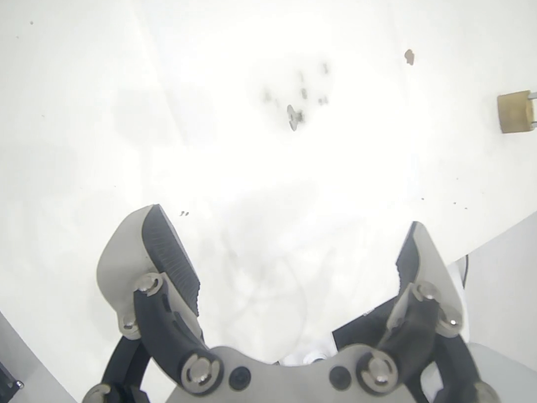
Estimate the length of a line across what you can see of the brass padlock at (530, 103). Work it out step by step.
True span ~ 4.0 cm
Edges: (528, 90), (534, 127)
Span in pixels = sqrt((534 - 528)**2 + (127 - 90)**2) = 37 px
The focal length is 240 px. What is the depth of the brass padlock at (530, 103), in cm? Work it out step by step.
Depth = focal length * true span / span in pixels = 240 * 4.0 / 37 = 25.9 cm
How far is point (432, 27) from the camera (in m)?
0.22
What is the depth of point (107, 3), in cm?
14.9
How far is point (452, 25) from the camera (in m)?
0.23
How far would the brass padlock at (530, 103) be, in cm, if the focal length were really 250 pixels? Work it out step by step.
Depth = focal length * true span / span in pixels = 250 * 4.0 / 37 = 27.0 cm
